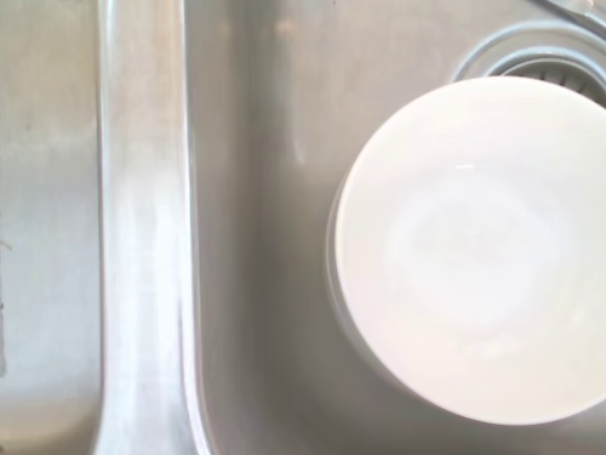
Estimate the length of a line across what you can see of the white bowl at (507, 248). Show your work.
True size ≈ 15.4 cm
Edges: (413, 392), (602, 108)
Size in the image = √((602 - 413)² + (392 - 108)²) = 341 px
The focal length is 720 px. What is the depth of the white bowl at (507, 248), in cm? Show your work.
Depth = focal length · true size / size in the image = 720 · 15.4 / 341 = 32.5 cm
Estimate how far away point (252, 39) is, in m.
0.414
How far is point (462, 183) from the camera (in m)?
0.352
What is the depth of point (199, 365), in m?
0.226
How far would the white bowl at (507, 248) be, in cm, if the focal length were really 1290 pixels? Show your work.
Depth = focal length · true size / size in the image = 1290 · 15.4 / 341 = 58.3 cm
